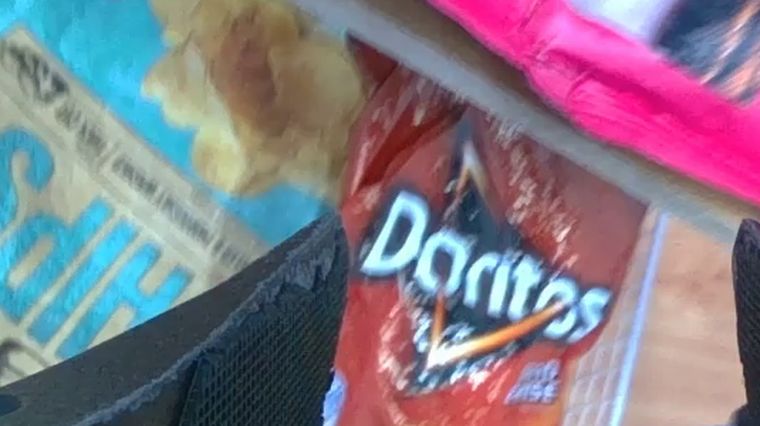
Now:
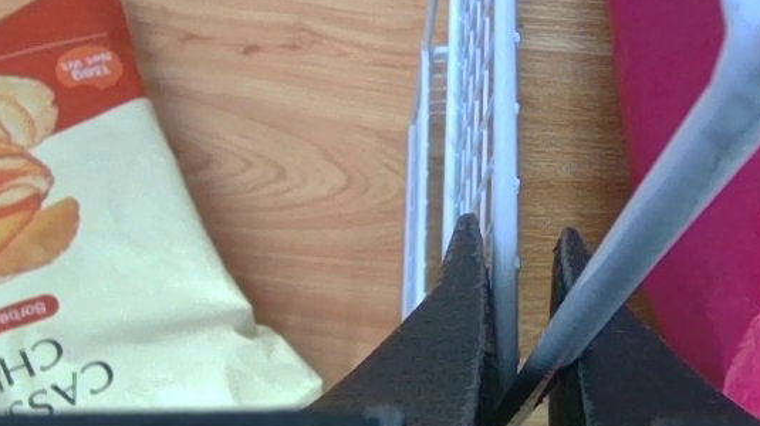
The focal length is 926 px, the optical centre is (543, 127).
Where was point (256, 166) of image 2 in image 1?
out of view
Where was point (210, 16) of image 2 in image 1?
out of view
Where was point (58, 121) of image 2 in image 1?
out of view
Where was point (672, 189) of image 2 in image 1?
moved
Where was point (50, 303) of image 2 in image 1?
out of view
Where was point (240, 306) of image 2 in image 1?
out of view
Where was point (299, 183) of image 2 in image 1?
out of view
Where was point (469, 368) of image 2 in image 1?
on the gripper
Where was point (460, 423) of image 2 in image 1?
on the gripper
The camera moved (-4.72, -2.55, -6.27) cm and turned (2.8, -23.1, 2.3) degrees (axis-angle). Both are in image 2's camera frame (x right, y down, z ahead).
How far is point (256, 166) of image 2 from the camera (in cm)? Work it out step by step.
Match in image 1: out of view, so can't triangulate
Depth ~ 45.9 cm
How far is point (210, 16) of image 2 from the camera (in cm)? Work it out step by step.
Match in image 1: out of view, so can't triangulate
Depth ~ 48.8 cm
